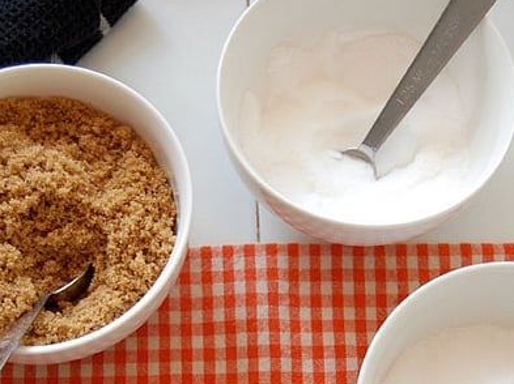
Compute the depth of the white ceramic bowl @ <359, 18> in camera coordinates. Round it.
I'd say 25 in.
